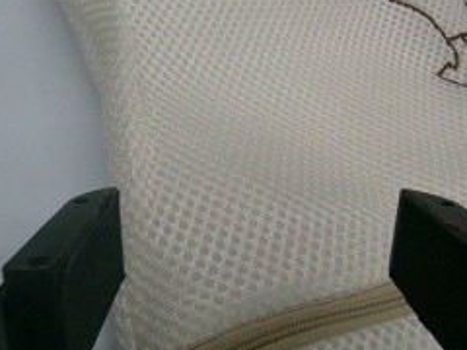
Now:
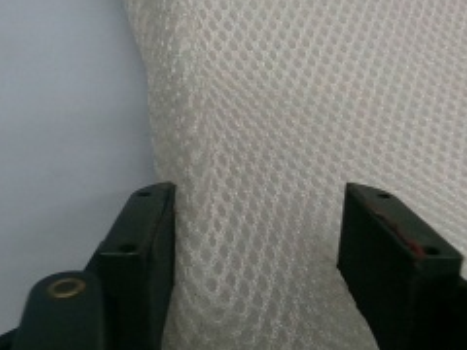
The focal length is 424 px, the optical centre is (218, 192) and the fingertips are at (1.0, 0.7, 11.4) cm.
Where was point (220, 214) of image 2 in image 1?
[169, 219]
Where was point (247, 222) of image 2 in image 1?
[199, 224]
